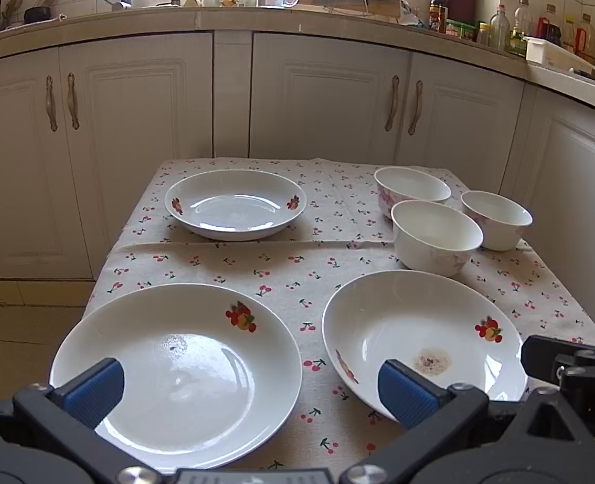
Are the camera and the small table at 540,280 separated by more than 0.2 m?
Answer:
Yes.
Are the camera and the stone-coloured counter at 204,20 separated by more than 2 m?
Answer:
No.
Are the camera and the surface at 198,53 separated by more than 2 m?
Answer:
No.
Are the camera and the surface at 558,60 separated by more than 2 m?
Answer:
No.
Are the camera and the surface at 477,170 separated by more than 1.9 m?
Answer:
No.
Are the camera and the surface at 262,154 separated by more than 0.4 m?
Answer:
Yes.
